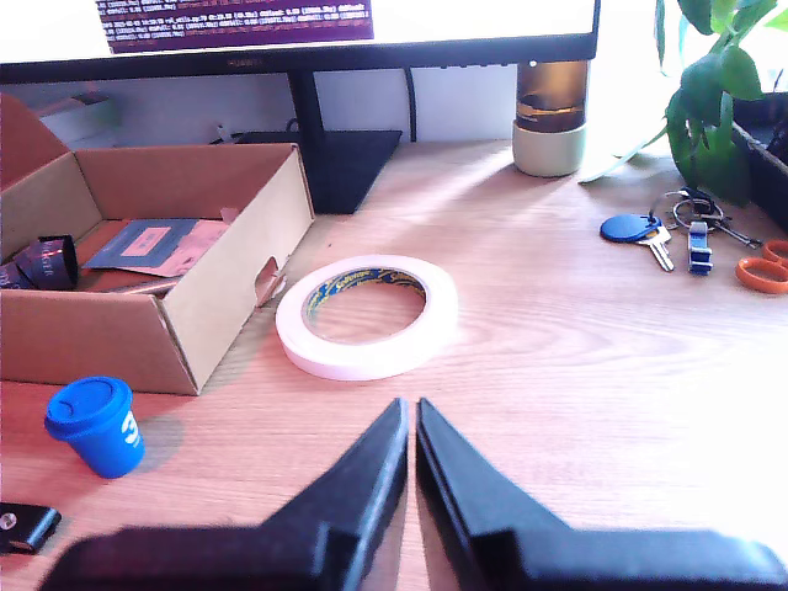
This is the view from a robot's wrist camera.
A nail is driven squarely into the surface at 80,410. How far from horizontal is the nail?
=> 89 degrees
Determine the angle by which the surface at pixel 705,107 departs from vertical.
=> 1 degree
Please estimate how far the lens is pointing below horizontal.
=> 35 degrees
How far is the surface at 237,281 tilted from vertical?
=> 0 degrees
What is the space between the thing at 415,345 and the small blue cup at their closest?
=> 8.0 centimetres
